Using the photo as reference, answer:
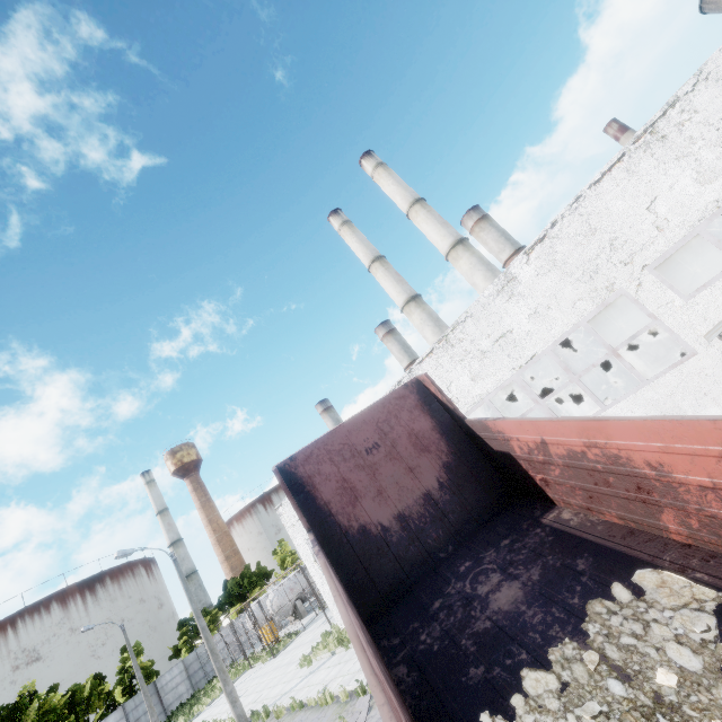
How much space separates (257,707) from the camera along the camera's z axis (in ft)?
61.4

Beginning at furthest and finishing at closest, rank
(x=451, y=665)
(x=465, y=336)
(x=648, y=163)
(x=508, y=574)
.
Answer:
(x=465, y=336), (x=648, y=163), (x=508, y=574), (x=451, y=665)

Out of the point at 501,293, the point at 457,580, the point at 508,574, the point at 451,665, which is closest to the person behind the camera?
the point at 451,665

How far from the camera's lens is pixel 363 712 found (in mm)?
10609

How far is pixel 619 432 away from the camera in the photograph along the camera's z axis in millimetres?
3484

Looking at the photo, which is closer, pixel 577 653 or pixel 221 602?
pixel 577 653

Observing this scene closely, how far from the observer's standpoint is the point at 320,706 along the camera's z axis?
13102 mm

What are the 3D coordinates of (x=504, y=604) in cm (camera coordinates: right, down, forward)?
(157, 266, 395)

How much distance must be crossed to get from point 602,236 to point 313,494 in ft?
34.7

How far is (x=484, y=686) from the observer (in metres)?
3.24

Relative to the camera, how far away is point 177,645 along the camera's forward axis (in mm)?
43906

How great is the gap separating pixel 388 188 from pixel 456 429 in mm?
35346

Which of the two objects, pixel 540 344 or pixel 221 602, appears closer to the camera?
pixel 540 344

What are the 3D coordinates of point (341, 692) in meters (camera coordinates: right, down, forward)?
(-0.68, 11.36, 12.39)

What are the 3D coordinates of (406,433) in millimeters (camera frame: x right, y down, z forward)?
(788, 1255, 6227)

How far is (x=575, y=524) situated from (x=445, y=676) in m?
2.32

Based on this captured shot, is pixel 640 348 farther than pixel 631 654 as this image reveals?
Yes

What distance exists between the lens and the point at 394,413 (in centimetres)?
641

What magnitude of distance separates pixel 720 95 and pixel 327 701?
21.2 m

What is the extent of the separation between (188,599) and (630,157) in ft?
86.5

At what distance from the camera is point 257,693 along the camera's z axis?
21.5 metres

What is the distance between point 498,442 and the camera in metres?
5.48

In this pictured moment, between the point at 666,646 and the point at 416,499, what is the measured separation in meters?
3.28
